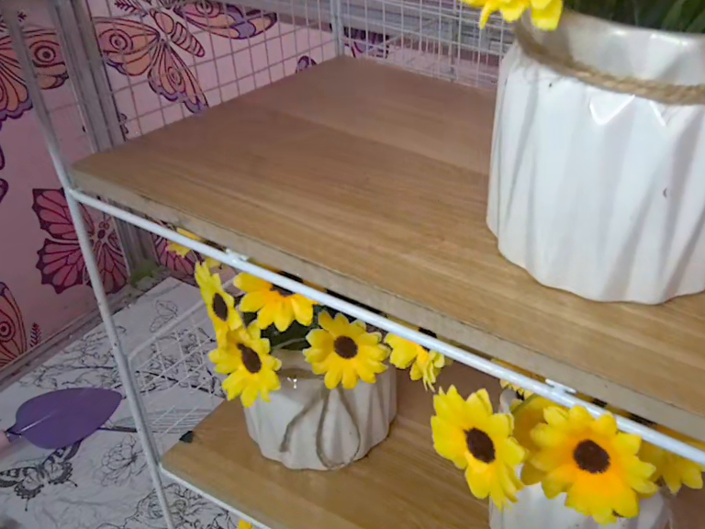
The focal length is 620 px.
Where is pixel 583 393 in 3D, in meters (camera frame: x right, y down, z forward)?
(0.070, 0.036, 0.175)

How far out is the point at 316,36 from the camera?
0.698 m

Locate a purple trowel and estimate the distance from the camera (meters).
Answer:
(68, 417), 0.744 meters

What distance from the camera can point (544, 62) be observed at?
180 mm

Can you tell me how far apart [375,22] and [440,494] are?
1.392 feet

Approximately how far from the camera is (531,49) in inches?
7.30

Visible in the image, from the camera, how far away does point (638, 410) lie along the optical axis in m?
0.164

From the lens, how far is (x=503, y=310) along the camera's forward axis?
7.63 inches

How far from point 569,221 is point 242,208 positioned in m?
0.128

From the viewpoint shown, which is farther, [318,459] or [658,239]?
[318,459]

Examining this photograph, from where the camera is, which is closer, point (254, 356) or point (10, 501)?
point (254, 356)

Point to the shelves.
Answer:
(353, 172)

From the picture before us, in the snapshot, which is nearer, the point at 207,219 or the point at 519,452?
the point at 519,452

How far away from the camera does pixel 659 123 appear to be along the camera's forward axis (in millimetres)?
164

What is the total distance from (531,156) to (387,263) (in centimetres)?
6.0

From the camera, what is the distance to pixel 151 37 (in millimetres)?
839

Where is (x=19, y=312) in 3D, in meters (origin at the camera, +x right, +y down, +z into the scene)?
(-0.433, 0.065, 0.916)

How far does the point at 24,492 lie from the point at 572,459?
0.655 meters

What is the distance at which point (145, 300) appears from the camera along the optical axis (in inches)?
36.78
